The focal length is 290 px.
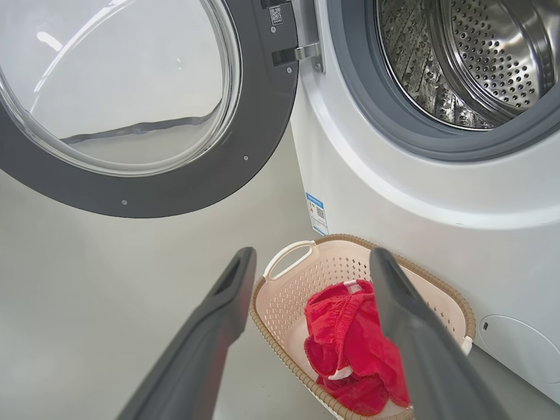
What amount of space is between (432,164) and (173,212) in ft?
1.320

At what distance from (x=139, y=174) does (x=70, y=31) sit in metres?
0.184

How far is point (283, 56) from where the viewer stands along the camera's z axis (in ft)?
1.333

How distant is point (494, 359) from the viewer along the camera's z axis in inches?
15.25

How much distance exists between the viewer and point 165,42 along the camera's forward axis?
357mm

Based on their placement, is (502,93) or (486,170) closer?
(486,170)

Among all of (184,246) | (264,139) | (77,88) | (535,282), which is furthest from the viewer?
(184,246)

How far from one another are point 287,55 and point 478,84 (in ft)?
1.291

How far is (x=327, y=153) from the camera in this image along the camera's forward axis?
0.492 m

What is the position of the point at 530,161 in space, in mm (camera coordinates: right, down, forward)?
(232, -45, 243)

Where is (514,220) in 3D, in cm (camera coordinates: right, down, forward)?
(23.8, 1.1, 27.1)

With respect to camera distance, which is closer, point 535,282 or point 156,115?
point 535,282

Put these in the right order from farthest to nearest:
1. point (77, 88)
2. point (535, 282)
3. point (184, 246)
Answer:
point (184, 246) → point (77, 88) → point (535, 282)

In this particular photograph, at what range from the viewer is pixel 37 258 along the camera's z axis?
87.2 centimetres

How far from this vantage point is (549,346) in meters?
0.287

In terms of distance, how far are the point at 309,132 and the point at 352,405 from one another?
415 millimetres

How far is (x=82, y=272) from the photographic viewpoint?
0.778 m

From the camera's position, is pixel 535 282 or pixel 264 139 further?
pixel 264 139

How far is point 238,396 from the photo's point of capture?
0.447 m

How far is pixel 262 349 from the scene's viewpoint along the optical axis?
0.504m

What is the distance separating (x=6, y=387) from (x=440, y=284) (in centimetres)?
77.5

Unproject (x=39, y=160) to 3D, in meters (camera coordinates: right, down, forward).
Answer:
(-0.319, -0.066, 0.396)

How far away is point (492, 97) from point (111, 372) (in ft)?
2.852
